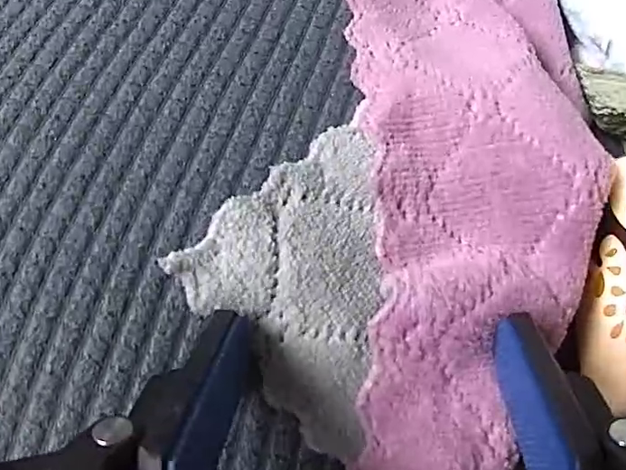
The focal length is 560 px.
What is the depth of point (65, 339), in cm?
10.7
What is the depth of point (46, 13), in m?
0.14
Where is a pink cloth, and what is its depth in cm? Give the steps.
Pixel: (492, 174)
Edge pixels: (377, 230), (593, 233)
Span in the image = sqrt((593 - 377)**2 + (233 - 230)**2) = 216 px
Actual span ~ 5.7 cm
Depth = focal length * actual span / span in the image = 560 * 5.7 / 216 = 14.8 cm
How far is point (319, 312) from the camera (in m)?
0.13
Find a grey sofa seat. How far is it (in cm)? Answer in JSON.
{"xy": [90, 32], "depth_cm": 13.8}
